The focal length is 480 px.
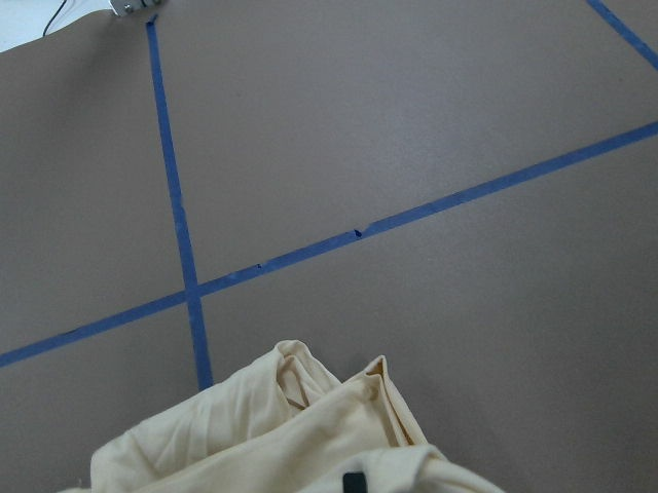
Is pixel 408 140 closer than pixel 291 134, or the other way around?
pixel 408 140

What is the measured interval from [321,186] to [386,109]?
0.297 ft

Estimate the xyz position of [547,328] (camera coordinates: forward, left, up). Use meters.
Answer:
(0.286, -0.131, -0.050)

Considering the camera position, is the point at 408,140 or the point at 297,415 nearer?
the point at 297,415

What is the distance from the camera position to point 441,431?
268 millimetres

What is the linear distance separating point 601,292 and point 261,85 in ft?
1.070

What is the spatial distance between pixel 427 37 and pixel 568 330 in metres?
0.286

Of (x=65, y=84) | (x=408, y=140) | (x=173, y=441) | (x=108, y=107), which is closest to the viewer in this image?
(x=173, y=441)

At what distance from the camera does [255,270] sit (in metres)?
0.343

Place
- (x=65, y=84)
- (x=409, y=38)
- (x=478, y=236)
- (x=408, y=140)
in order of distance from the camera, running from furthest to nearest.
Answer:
1. (x=65, y=84)
2. (x=409, y=38)
3. (x=408, y=140)
4. (x=478, y=236)

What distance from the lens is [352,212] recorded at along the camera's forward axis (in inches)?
13.87

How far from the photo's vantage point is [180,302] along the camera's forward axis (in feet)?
1.122

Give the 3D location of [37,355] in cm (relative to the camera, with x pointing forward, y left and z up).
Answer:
(34.3, 21.2, -8.0)

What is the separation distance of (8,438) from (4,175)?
254mm

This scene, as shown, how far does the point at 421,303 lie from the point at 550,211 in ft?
0.363

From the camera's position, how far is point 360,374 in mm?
281

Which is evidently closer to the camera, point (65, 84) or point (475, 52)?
point (475, 52)

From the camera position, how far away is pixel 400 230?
33.7 cm

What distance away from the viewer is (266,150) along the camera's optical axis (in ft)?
1.312

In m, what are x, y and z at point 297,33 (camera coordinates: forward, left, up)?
(0.468, 0.032, 0.209)

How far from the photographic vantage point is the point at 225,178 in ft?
1.289

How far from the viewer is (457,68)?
40.5cm

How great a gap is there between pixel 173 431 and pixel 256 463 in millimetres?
59
